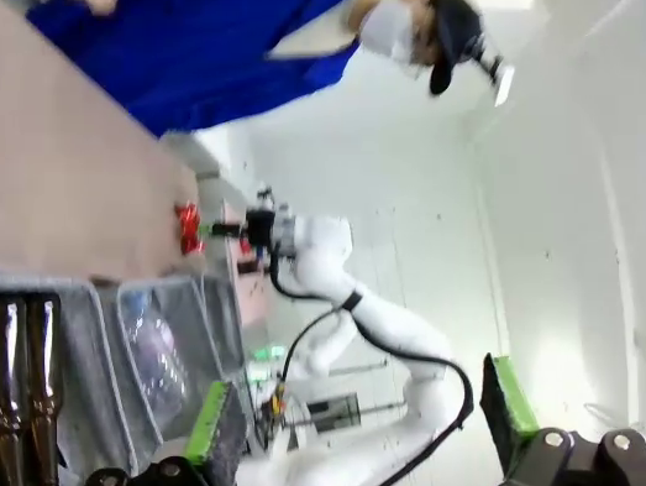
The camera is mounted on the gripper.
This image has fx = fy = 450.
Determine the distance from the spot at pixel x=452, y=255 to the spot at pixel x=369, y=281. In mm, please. Approx. 687 mm.
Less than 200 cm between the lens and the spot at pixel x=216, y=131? Yes.
